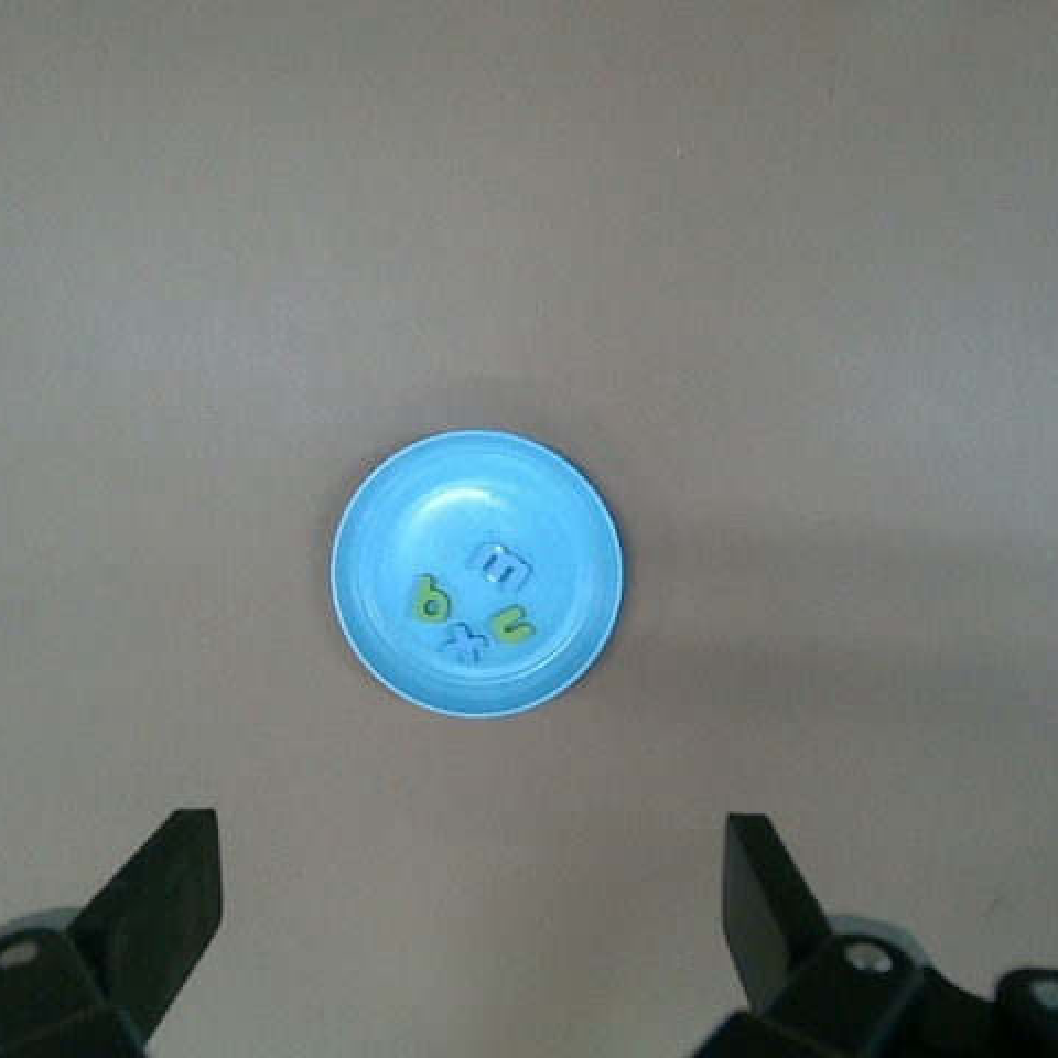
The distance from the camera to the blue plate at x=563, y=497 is 59.6 cm.
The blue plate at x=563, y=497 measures 20.1 cm across.
